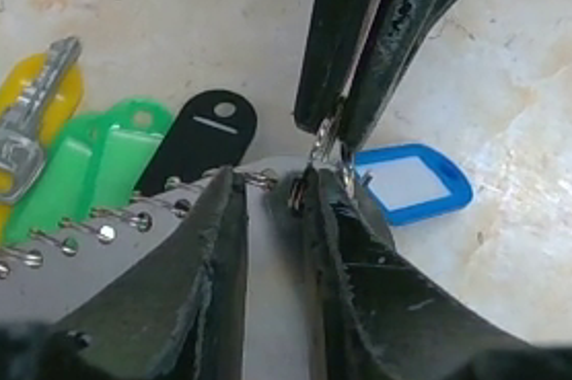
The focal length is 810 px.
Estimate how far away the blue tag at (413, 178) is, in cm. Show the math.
Actual size ≈ 2.1 cm
Edge pixels: (404, 144), (424, 218)
Size in pixels = √((424 - 404)² + (218 - 144)²) = 77 px
Distance = focal length · actual size / size in pixels = 810 · 2.1 / 77 = 22.1 cm
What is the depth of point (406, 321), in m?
0.08
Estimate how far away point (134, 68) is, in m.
0.23
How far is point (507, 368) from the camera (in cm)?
3.3
